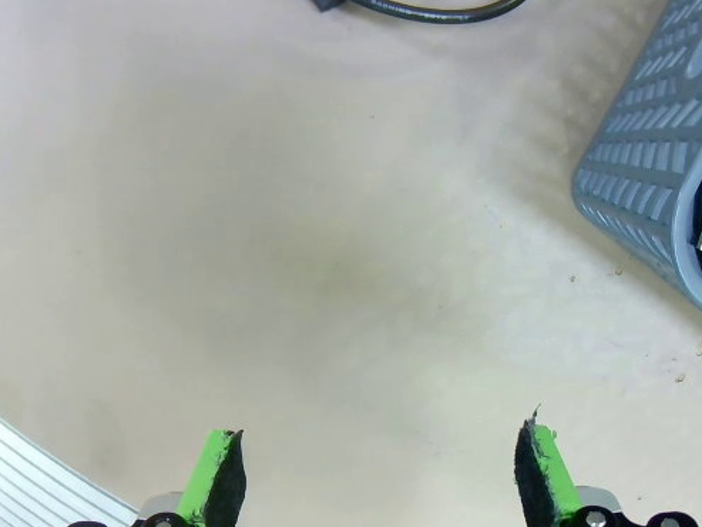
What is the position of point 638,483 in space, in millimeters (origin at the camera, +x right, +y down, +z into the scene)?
(183, 139, 271)

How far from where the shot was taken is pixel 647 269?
24.2 cm

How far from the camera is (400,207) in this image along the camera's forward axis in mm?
248

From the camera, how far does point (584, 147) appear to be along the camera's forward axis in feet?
0.763

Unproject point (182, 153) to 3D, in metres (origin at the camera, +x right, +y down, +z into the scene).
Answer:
(-0.086, -0.057, 0.252)

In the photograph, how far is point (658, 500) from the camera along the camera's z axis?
273 millimetres

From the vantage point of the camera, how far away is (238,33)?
0.236m

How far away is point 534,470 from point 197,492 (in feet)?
0.259

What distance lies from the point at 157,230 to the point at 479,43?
0.189 meters

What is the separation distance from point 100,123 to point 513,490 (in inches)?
12.55

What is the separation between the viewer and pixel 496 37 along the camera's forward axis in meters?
0.225

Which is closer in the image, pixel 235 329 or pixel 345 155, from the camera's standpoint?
pixel 345 155

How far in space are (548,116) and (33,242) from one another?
296 mm

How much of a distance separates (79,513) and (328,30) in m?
0.368

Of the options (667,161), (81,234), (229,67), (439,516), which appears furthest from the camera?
(439,516)

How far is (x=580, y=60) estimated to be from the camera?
8.79 inches

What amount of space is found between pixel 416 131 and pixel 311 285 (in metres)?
0.093

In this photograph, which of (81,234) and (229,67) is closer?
(229,67)

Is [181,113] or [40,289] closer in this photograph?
[181,113]

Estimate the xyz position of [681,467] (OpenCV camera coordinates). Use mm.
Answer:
(214, 131, 266)

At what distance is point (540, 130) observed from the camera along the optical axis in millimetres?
233

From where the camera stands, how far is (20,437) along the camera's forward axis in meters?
0.309

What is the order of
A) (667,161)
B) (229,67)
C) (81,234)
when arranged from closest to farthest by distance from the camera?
1. (667,161)
2. (229,67)
3. (81,234)
